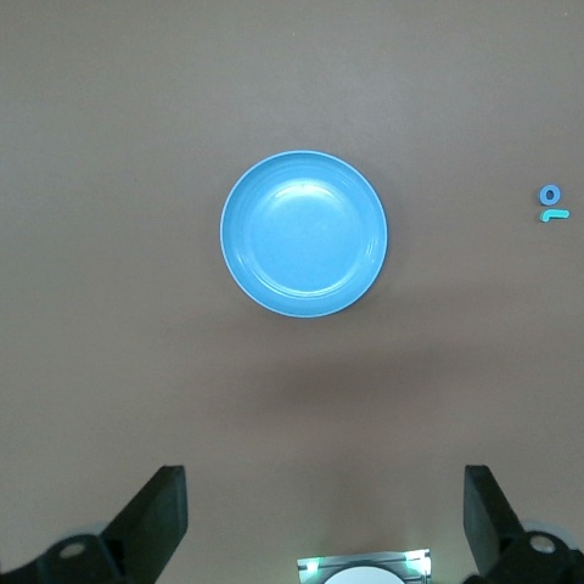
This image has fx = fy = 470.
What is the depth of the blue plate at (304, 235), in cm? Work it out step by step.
Actual size: about 19.7 cm
Opposite edges: (304, 151), (304, 318)
Apparent size = 318 - 151 = 167 px
Distance from the camera = focal length * actual size / apparent size = 470 * 19.7 / 167 = 55.4 cm
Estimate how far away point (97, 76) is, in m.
0.54
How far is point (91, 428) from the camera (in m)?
0.63
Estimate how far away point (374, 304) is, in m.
0.60
